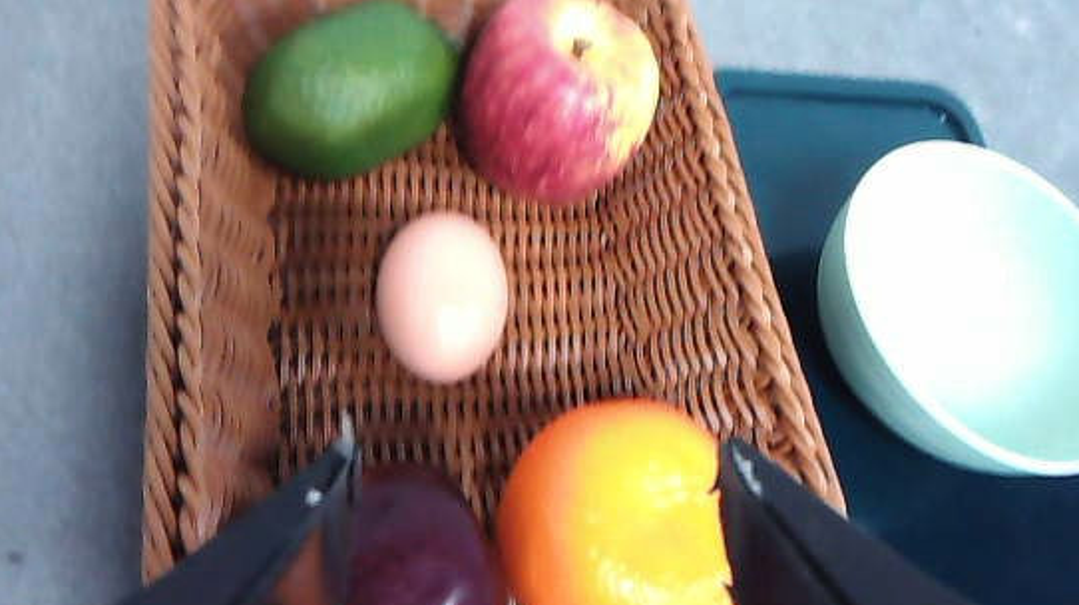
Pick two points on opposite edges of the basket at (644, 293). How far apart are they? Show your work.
Real size ≈ 20.2 cm
Edge pixels: (150, 238), (742, 175)
Size in the image = √((742 − 150)² + (238 − 175)²) = 595 px
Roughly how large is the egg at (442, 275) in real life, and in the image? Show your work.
Real size ≈ 5.9 cm
Edge pixels: (442, 211), (442, 383)
Size in the image = 383 − 211 = 172 px
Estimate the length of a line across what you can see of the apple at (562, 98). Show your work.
Real size ≈ 6.7 cm
Edge pixels: (469, 67), (648, 127)
Size in the image = √((648 − 469)² + (127 − 67)²) = 189 px
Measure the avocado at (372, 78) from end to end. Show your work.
Real size ≈ 7.6 cm
Edge pixels: (250, 140), (448, 41)
Size in the image = √((448 − 250)² + (140 − 41)²) = 221 px
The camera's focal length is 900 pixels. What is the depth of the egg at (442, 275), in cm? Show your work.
Depth = focal length × real size ÷ size in the image = 900 × 5.9 ÷ 172 = 30.9 cm
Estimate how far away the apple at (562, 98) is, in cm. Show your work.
Depth = focal length × real size ÷ size in the image = 900 × 6.7 ÷ 189 = 31.9 cm
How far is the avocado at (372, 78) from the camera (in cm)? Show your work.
Depth = focal length × real size ÷ size in the image = 900 × 7.6 ÷ 221 = 31.0 cm
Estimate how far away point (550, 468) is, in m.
0.263
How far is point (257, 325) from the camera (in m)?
0.292
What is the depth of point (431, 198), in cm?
34.8
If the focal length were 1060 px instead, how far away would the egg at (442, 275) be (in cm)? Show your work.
Depth = focal length × real size ÷ size in the image = 1060 × 5.9 ÷ 172 = 36.4 cm
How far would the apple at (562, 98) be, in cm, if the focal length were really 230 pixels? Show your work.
Depth = focal length × real size ÷ size in the image = 230 × 6.7 ÷ 189 = 8.2 cm
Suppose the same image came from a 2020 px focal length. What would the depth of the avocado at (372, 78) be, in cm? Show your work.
Depth = focal length × real size ÷ size in the image = 2020 × 7.6 ÷ 221 = 69.5 cm
